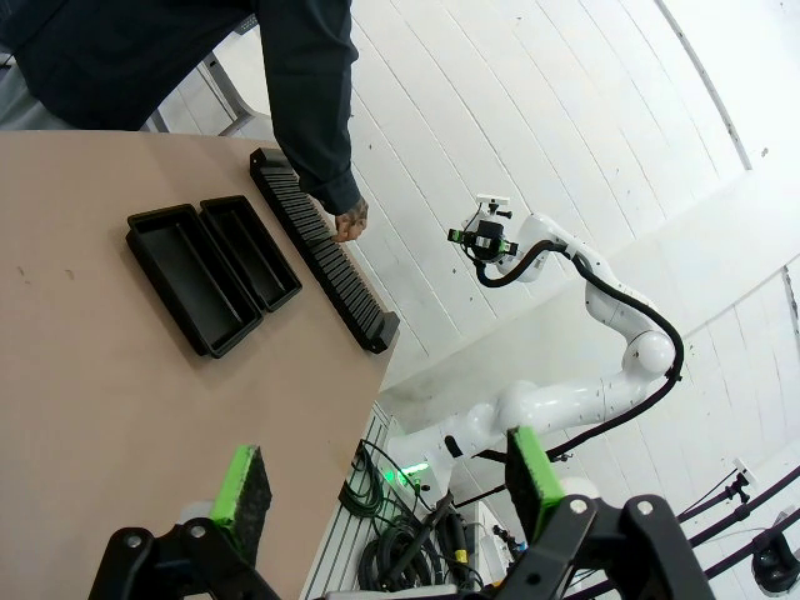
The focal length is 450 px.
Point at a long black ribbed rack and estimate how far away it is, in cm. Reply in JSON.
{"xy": [373, 328], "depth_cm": 92.3}
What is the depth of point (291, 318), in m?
0.708
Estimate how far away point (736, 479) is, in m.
0.582
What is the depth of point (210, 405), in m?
0.452
